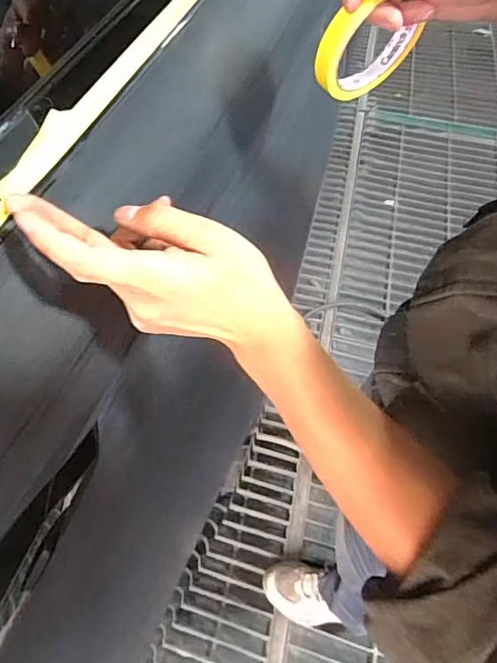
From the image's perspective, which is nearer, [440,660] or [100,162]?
[440,660]

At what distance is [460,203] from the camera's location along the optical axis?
75.79 inches

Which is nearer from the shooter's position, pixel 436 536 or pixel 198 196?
pixel 436 536

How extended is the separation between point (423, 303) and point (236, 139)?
0.726 ft

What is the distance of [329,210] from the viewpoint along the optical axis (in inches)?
73.34

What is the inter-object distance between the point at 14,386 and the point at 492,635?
0.267m

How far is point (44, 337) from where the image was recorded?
0.944 feet

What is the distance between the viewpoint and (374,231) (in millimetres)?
1837

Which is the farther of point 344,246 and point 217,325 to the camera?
point 344,246

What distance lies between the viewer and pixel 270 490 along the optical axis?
4.623 ft

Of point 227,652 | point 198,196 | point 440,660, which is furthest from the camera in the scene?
point 227,652

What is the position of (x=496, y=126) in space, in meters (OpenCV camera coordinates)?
(0.989, -0.850, 2.074)

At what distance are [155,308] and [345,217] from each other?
1.678 meters

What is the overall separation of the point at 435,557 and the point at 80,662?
295 millimetres

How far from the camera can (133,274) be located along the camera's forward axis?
262 mm

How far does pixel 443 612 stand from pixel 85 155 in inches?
12.63

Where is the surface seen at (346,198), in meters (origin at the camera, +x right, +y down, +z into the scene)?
(0.358, -0.512, 1.886)

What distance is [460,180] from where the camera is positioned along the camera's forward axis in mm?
1981

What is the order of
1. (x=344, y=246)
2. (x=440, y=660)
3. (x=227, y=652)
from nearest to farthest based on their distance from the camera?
(x=440, y=660) → (x=227, y=652) → (x=344, y=246)

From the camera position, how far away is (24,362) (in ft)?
0.922

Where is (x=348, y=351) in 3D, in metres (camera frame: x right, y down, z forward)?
(0.286, 0.039, 1.577)

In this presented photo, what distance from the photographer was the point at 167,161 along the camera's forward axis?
1.209 feet

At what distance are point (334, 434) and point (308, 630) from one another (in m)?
1.146
